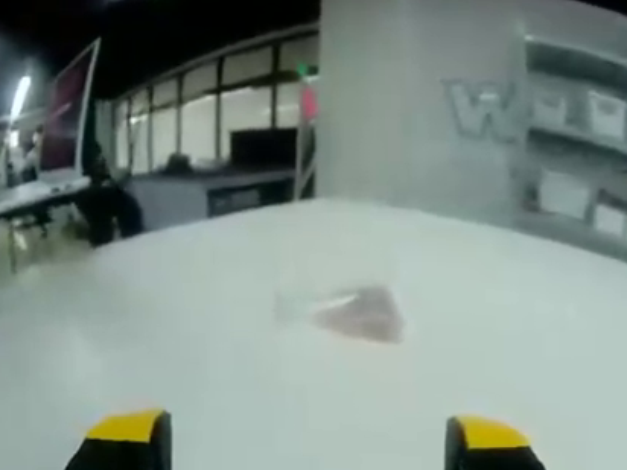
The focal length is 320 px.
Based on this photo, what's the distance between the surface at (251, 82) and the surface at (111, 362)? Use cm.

405.5 cm

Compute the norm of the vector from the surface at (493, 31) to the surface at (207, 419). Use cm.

295.7 cm

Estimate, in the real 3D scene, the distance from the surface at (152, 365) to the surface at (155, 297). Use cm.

13.4 cm

